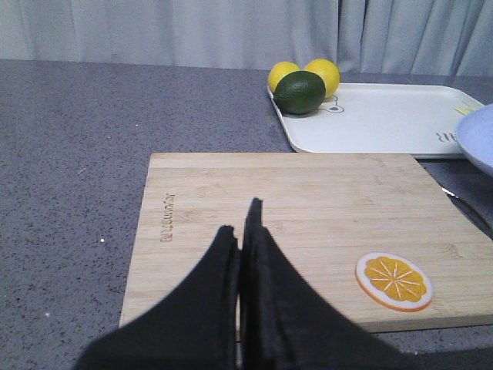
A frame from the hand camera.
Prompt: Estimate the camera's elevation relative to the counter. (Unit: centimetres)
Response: around 24.6 cm

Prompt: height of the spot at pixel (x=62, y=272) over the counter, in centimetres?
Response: around 0.0 cm

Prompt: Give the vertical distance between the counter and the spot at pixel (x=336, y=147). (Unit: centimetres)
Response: around 0.0 cm

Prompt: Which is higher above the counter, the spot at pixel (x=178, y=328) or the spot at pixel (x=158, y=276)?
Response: the spot at pixel (x=178, y=328)

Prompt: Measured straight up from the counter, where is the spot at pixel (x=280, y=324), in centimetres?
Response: around 18.7 cm

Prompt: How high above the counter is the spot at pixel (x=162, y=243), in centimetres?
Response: around 1.7 cm

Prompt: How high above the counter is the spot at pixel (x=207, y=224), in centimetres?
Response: around 1.6 cm

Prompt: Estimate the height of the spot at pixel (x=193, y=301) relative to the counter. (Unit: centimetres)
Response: around 18.4 cm

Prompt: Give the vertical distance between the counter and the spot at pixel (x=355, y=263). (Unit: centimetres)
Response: around 1.6 cm

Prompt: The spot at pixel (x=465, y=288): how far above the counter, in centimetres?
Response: around 1.6 cm

